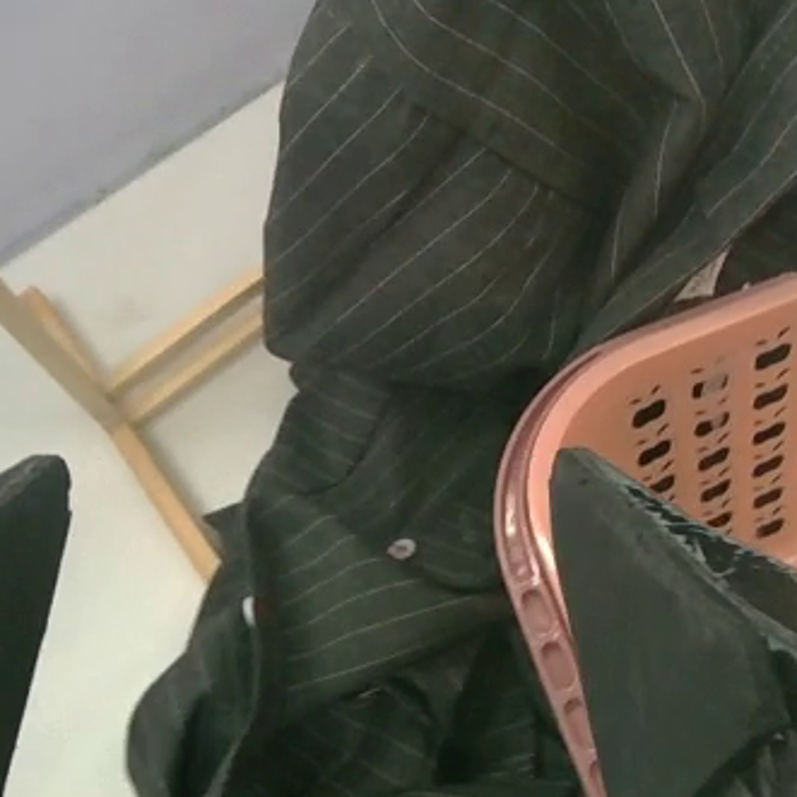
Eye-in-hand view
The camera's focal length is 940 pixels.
Operator: What is the projected distance from the fingertips to the dark cloth at pixel [569, 83] along the approach direction (millimetres)? No need to be exact.
Robot: 138mm
Operator: how far sideways is the dark cloth at pixel [569, 83] from the tool tip
(in millimetres) No need to be exact.
Robot: 67mm to the right
